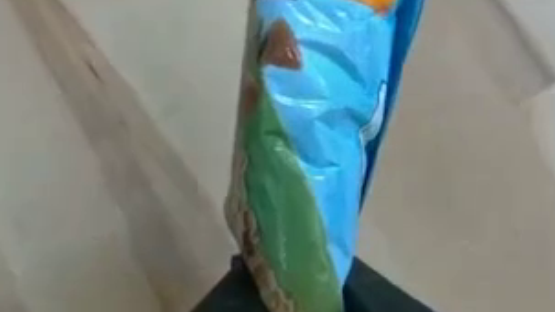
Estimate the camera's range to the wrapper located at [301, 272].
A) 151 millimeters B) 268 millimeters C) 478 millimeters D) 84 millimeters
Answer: D
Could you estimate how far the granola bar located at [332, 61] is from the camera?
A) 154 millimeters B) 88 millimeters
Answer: B
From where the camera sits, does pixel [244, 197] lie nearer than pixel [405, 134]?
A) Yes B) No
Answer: A
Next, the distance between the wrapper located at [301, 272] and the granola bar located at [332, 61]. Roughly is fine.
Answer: 31 millimeters.
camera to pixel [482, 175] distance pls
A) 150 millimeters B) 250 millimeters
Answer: A
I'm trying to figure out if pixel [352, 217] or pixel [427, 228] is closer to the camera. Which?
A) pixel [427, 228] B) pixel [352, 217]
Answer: B
